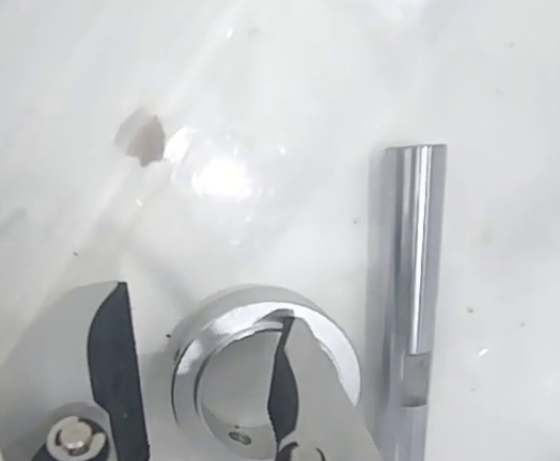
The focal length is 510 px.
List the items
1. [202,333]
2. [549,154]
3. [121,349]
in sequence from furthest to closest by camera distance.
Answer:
1. [549,154]
2. [202,333]
3. [121,349]

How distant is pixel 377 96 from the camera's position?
157 millimetres

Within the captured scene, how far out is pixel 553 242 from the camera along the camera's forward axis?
17.0 centimetres

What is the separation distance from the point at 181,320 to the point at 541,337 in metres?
0.110

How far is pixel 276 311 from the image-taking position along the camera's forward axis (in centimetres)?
14.6

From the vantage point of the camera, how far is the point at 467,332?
16.9 cm

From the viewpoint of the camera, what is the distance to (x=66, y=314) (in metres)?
0.110

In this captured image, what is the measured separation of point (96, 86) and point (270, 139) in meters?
0.050

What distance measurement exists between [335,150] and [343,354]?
5.7cm

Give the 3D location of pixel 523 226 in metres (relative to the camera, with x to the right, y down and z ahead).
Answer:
(0.069, 0.000, 0.168)

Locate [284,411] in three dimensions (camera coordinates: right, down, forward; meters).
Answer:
(0.002, 0.040, 0.113)

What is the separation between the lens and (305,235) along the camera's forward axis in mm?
156

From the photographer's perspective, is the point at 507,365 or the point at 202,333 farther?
the point at 507,365

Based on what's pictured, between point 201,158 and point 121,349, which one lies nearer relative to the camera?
point 121,349

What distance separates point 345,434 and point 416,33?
4.31 inches

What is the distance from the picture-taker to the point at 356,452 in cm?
9.8

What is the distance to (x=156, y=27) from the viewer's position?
143 millimetres

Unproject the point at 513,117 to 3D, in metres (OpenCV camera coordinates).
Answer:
(0.063, -0.030, 0.165)

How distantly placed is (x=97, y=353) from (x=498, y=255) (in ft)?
0.396

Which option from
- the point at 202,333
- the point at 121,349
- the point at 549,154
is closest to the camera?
the point at 121,349

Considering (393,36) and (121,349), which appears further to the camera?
(393,36)

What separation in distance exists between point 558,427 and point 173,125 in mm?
155

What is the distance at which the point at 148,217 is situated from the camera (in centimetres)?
14.7
